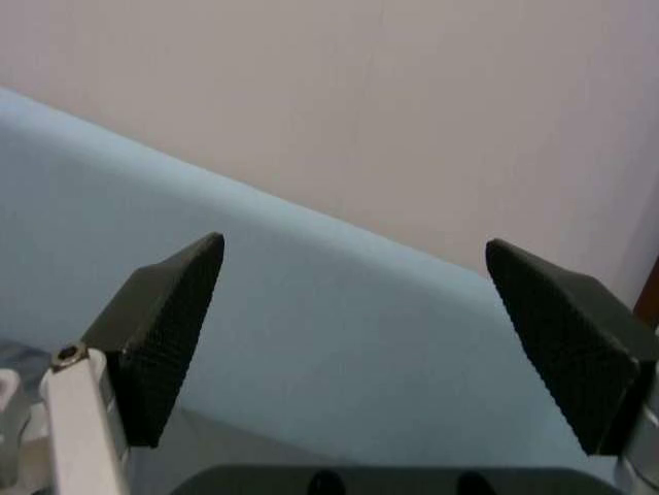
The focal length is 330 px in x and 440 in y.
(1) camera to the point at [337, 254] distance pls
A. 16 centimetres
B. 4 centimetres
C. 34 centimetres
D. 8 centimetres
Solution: C. 34 centimetres
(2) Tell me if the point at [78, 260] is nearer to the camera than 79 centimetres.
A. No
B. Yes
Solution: B. Yes
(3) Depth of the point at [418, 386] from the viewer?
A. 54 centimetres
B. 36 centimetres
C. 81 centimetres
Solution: B. 36 centimetres
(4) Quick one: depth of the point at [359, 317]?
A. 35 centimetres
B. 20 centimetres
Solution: A. 35 centimetres
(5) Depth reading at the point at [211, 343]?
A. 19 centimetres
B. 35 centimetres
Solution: B. 35 centimetres
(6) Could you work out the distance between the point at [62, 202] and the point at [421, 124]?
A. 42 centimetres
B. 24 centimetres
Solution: A. 42 centimetres
